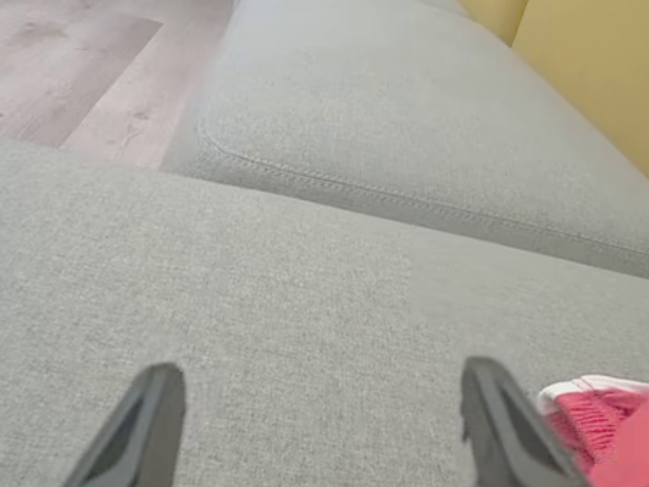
> Let me know the depth of the surface at [228, 273]. Use a full sentence.
From where the picture was taken, the surface at [228, 273] is about 35.6 cm away.
> What's the range from the camera to the surface at [498, 450]? Use a full sentence.
In camera coordinates, the surface at [498, 450] has a depth of 8.4 cm.
> I want to know how far the surface at [161, 49] is from the camera. Use a full sentence.
The estimated depth of the surface at [161, 49] from the camera is 209.1 cm.
> Estimate the camera's range to the surface at [344, 226]. Use a full sentence.
The distance from the camera to the surface at [344, 226] comes out to 46.5 cm.
> The surface at [176, 108] — depth? Use a full sentence.
Relative to the camera, the surface at [176, 108] sits at a depth of 169.0 cm.
